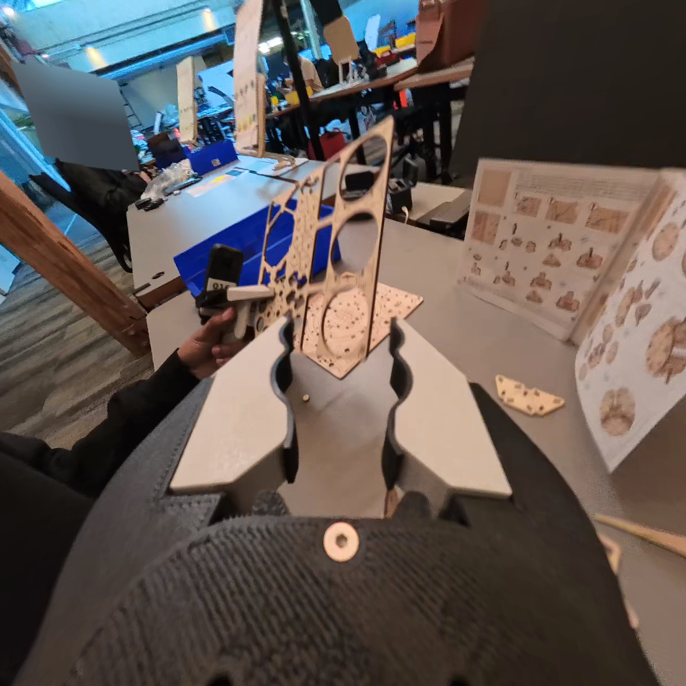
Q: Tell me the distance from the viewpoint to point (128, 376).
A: 179.9cm
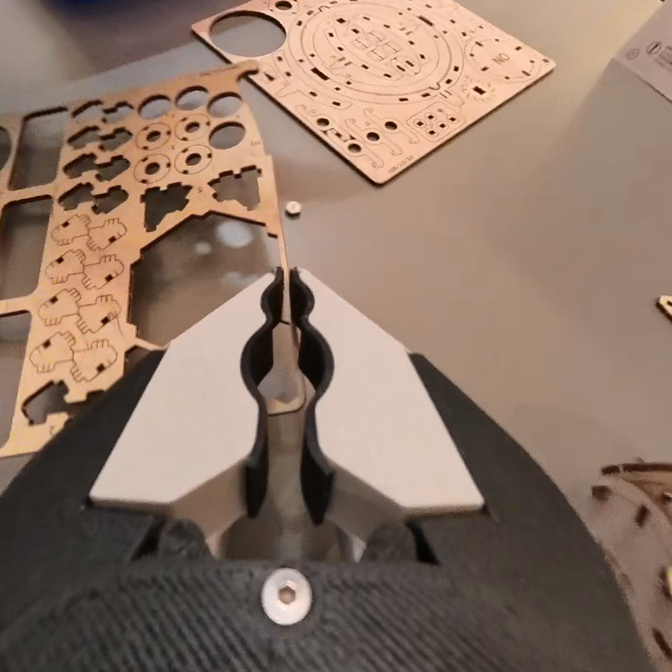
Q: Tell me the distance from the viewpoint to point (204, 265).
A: 19.3cm
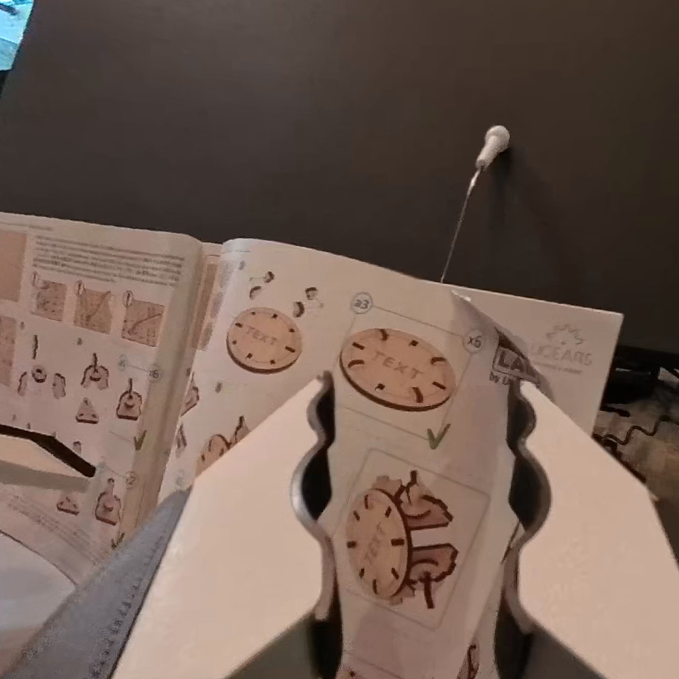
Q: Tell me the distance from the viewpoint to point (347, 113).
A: 27.4cm
